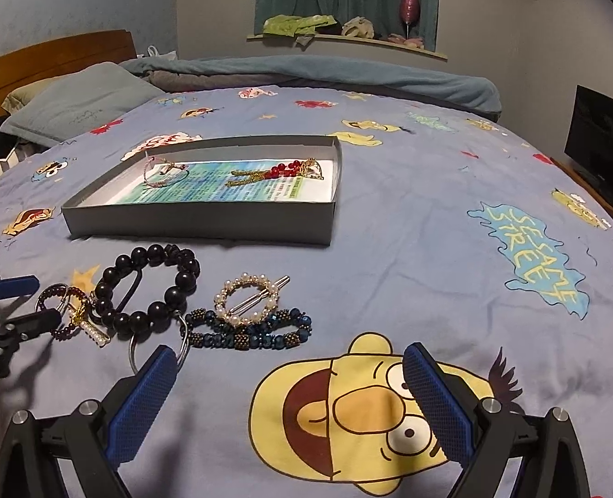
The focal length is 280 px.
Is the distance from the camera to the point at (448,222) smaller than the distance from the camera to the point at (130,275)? No
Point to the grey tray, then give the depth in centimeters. (199,227), 21 centimeters
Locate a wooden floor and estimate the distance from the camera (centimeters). There isn't a wooden floor in this view.
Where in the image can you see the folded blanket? (314,74)
